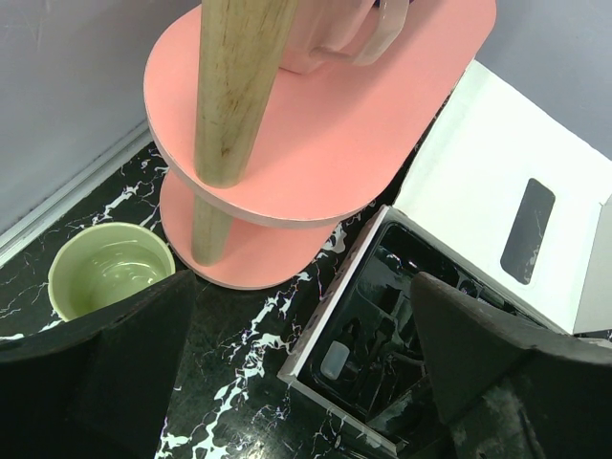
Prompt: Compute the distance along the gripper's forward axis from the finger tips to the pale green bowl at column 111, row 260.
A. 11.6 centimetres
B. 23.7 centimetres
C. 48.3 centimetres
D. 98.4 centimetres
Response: A.

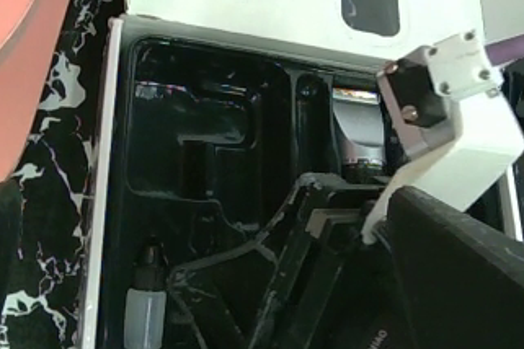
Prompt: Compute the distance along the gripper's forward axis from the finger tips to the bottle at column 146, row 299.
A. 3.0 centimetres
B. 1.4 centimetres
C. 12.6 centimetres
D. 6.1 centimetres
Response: D.

